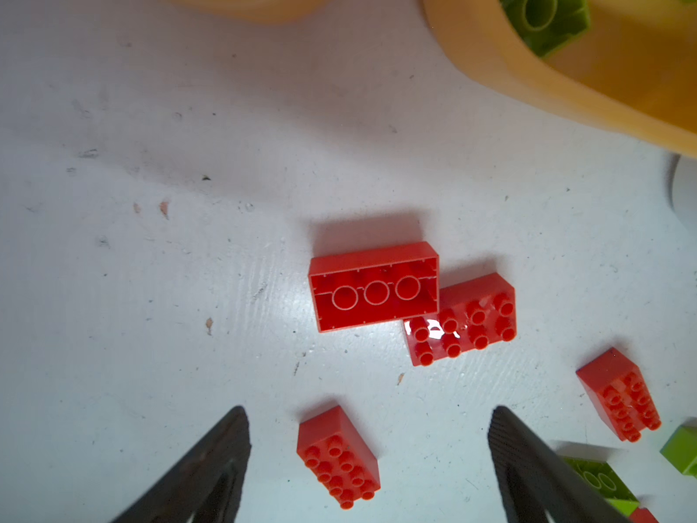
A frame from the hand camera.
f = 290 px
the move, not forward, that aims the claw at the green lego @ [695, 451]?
Roughly 27.3 cm right and 15.6 cm down.
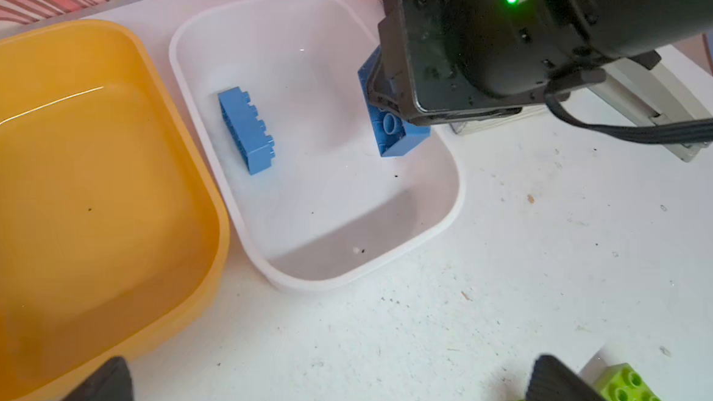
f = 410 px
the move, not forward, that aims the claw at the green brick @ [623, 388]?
Roughly 19.2 cm right and 16.2 cm down.
